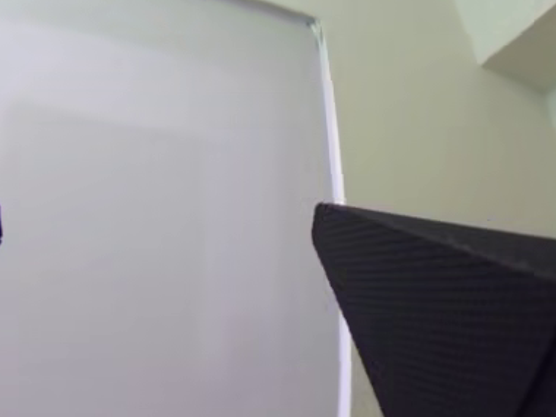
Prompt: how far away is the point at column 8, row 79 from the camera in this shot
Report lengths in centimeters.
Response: roughly 67.3 centimeters

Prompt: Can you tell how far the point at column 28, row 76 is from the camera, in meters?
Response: roughly 0.693 meters

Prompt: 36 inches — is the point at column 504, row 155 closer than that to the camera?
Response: no

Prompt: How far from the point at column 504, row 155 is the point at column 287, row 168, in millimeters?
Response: roughly 720 millimeters

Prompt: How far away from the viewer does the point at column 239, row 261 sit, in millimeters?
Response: roughly 799 millimeters

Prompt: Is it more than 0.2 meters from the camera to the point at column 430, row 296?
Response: no

